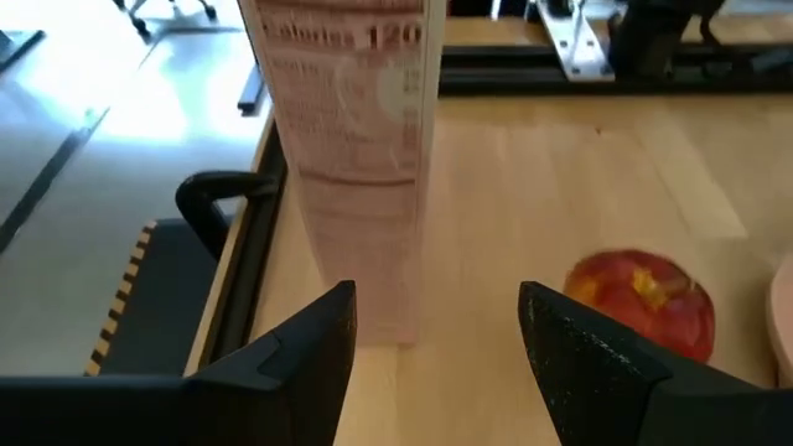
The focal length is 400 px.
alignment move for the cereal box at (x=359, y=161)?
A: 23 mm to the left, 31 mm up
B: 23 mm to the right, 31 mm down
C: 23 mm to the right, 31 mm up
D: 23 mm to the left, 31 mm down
A
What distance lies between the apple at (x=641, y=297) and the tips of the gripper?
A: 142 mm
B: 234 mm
A
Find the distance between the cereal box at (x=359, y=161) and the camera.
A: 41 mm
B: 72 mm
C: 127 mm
C
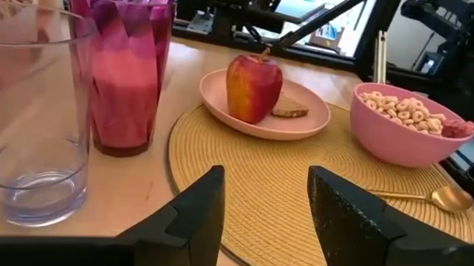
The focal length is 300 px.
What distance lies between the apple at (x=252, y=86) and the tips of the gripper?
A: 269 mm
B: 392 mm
A
